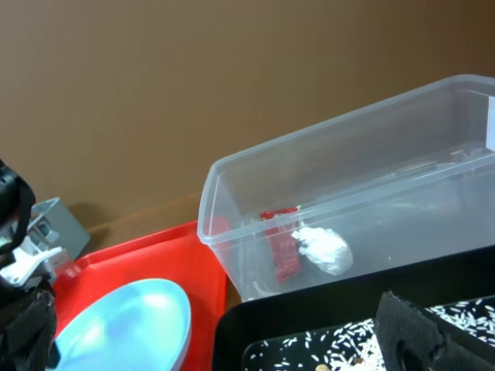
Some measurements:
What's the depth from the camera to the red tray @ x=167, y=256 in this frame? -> approximately 0.485 m
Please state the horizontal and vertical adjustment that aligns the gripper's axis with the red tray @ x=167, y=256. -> left: 0.072 m, down: 0.225 m
